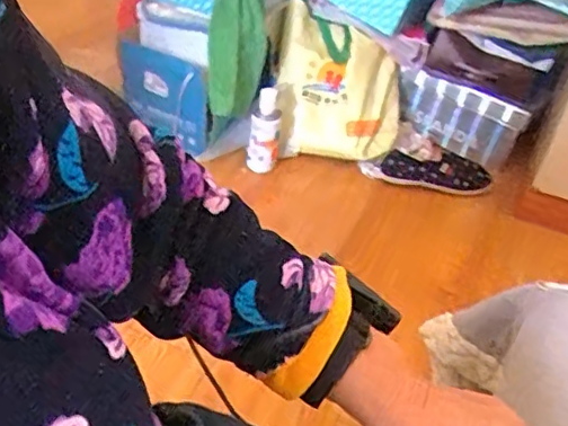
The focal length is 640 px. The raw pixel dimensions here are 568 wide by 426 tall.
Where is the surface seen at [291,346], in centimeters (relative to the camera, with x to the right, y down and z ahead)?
(0.4, 7.6, 36.7)

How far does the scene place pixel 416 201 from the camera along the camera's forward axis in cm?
138.4

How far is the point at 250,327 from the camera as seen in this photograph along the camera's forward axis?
37.8cm

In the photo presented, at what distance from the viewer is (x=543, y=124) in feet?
4.776

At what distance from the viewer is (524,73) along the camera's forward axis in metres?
1.400

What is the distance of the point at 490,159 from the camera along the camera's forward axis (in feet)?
5.183

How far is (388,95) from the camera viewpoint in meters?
1.545

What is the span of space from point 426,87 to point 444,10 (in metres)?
0.203

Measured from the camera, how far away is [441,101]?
150.1 cm

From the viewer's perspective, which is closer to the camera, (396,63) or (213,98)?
(213,98)

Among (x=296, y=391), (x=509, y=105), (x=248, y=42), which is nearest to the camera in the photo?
(x=296, y=391)

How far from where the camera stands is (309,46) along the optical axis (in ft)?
4.774

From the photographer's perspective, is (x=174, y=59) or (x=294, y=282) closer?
(x=294, y=282)

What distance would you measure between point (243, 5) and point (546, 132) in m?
0.728

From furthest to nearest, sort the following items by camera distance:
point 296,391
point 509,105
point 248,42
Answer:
point 509,105 > point 248,42 > point 296,391

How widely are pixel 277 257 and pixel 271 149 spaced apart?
1.006 m

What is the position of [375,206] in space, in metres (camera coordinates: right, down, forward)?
(0.201, -0.014, 1.418)

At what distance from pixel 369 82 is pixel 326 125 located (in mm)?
138

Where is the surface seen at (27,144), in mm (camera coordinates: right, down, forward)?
(-88, -23, 216)

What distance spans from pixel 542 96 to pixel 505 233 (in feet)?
1.009

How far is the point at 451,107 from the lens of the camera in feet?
4.998

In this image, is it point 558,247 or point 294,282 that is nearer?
point 294,282

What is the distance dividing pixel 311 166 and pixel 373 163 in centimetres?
13.6
